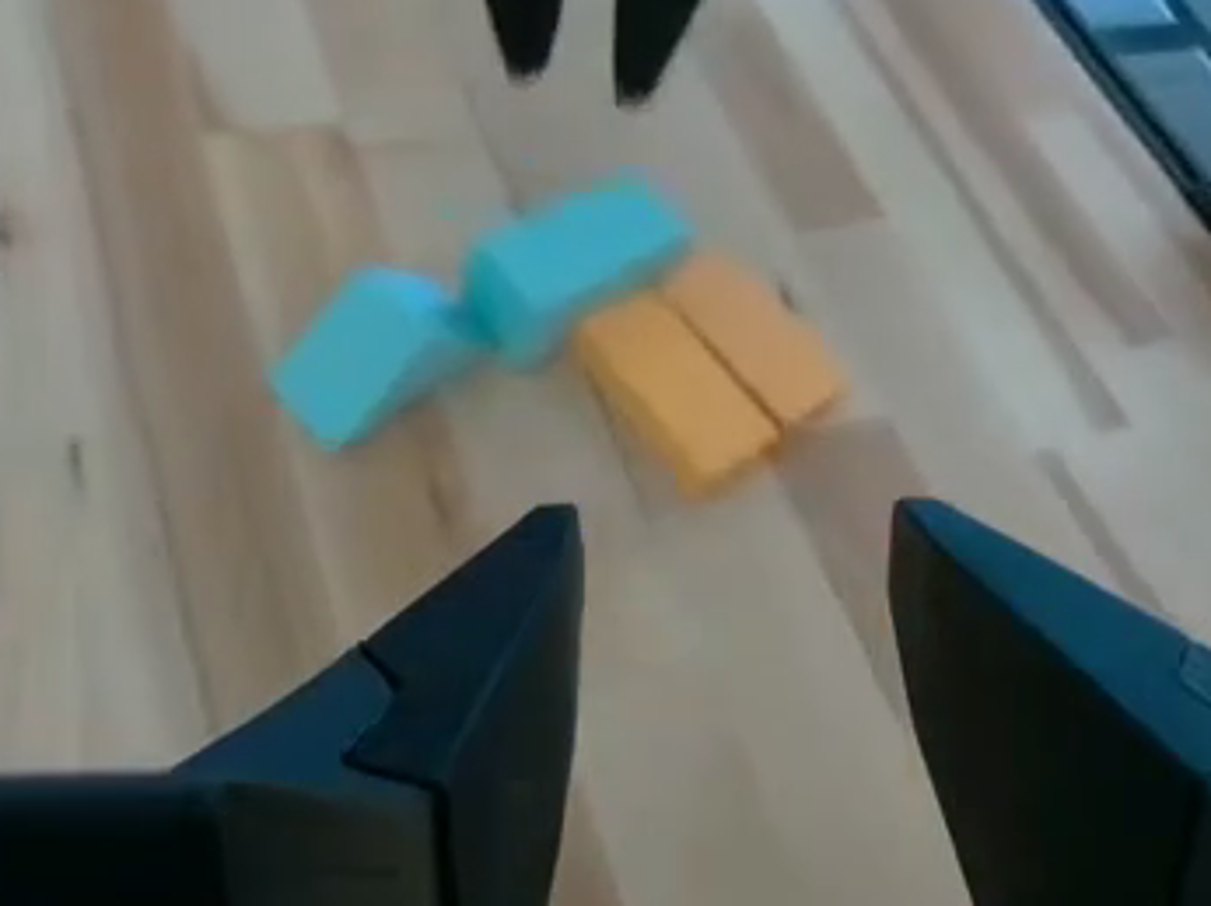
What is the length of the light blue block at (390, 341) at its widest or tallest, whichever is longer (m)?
Maybe 0.054 m.

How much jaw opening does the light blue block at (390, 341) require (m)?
Maybe 0.034 m.

